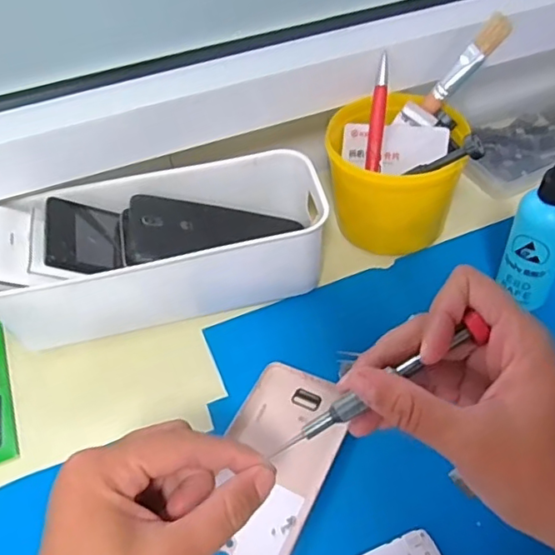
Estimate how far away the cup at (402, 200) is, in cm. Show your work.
Edges: (397, 92), (397, 255)
True size ≈ 13.4 cm
Size in the image = 255 - 92 = 163 px
Focal length ≈ 580 px
Depth = focal length * true size / size in the image = 580 * 13.4 / 163 = 47.7 cm
